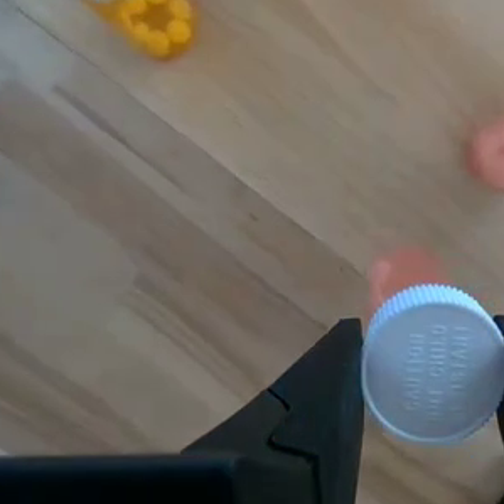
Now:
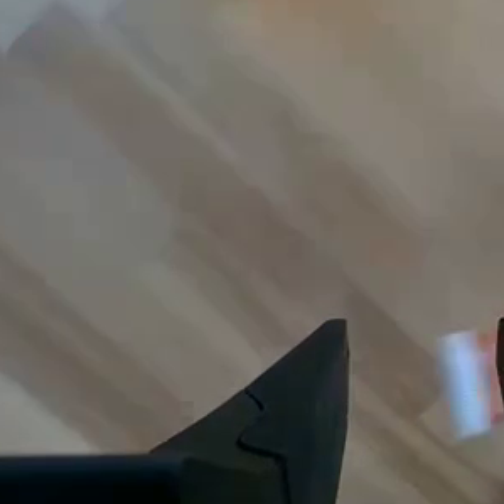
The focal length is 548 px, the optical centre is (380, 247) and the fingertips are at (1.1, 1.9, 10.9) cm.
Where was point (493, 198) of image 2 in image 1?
[397, 224]
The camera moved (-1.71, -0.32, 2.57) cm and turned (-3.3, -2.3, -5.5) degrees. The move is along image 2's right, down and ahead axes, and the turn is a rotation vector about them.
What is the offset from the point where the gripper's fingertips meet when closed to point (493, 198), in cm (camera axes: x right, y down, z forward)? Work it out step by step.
Match in image 1: (397, 224)
Lens distortion: small
With the camera's turn undone = (397, 224) rotated by (3.3, 2.3, 5.5) degrees = (423, 195)
Disparity in x = 423 - 493 = -70 px
Pixels from centre = 423 - 380 = 43 px
Depth = (focal length · move right - pixels from centre · move ahead) / disparity = (548 · (-1.71) - 43 · 2.57) / (-70) = (-937.08 - 110.51) / (-70) = -1047.59 / (-70) = 15.0 cm
Right of the camera = (x - centre x) · depth / focal length = (493 - 380) · 15.0 / 548 = 3.1 cm
Down from the camera = (y - centre y) · depth / focal length = (198 - 247) · 15.0 / 548 = -1.3 cm
Offset = (right, down, depth) - fingertips = (3.1, -1.3, 15.0) - (1.1, 1.9, 10.9) = (2.0, -3.2, 4.1) cm
Would the fingertips close on that exact spot? no
